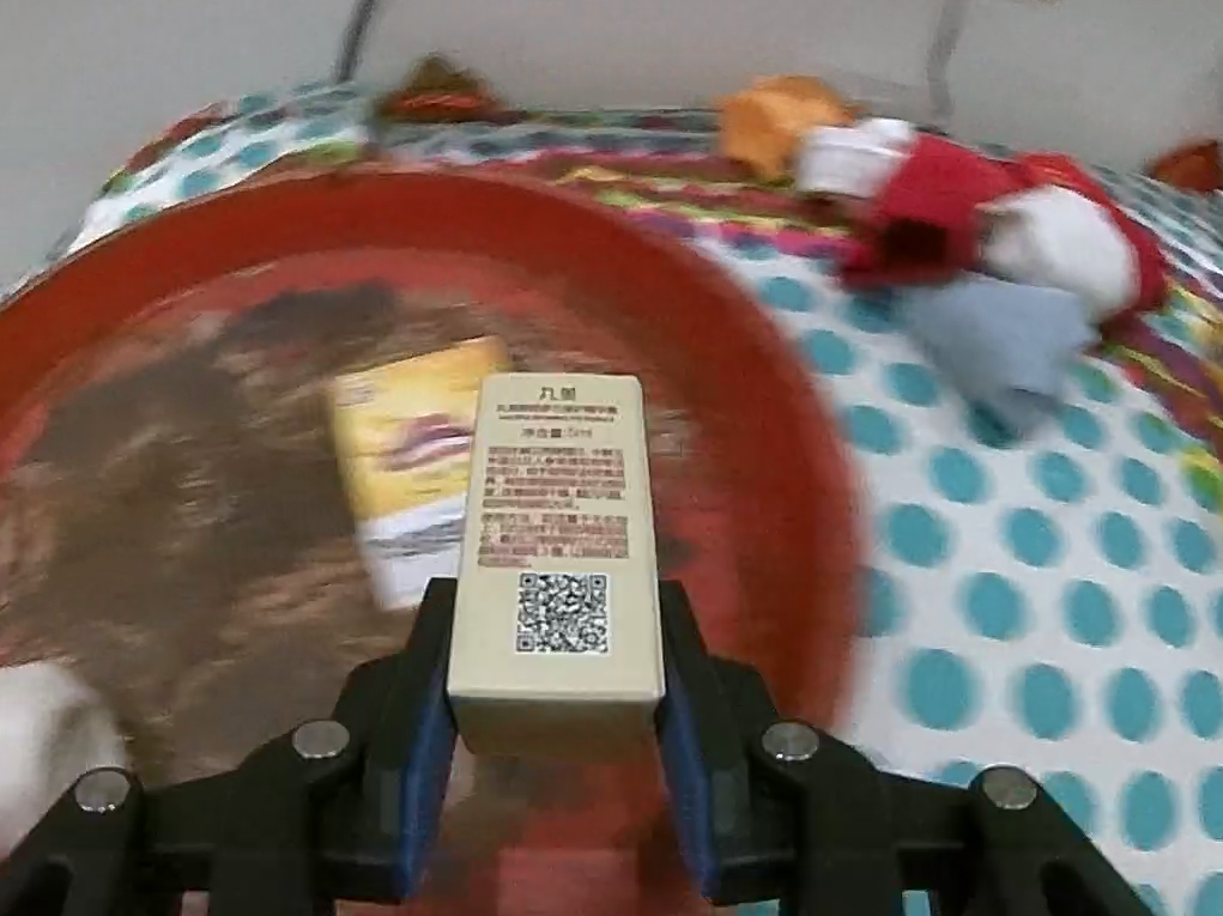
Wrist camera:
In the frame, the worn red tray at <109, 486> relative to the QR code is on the left.
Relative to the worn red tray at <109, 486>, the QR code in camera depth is closer.
